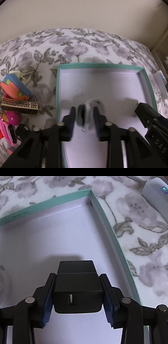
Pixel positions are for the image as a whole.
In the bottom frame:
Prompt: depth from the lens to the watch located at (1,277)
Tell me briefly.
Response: Approximately 15.7 cm.

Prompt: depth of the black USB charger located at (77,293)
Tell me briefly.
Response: Approximately 9.1 cm.

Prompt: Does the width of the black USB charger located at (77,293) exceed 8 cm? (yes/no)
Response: no

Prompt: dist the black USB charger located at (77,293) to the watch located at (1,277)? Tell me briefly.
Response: About 12.9 cm, straight-line.

